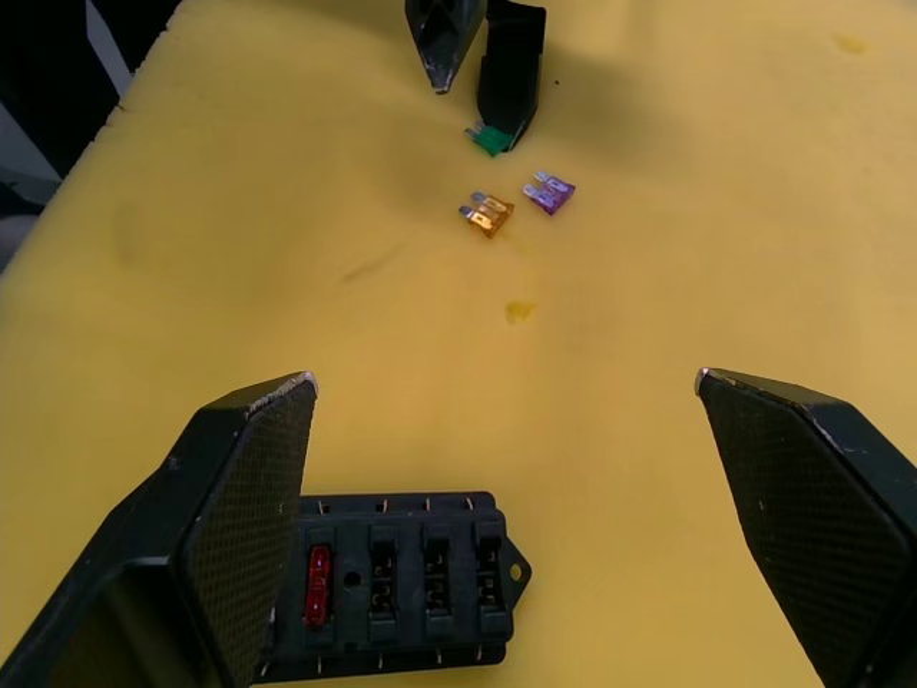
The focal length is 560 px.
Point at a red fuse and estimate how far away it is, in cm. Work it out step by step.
Location: (317, 585)
Endpoints: (315, 627), (321, 546)
Size in the image = sqrt((321 - 315)^2 + (627 - 546)^2) = 81 px
True size ≈ 2.0 cm
Distance = focal length * true size / size in the image = 560 * 2.0 / 81 = 13.8 cm
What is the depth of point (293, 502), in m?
0.091
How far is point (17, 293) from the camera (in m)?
0.191
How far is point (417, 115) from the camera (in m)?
0.248
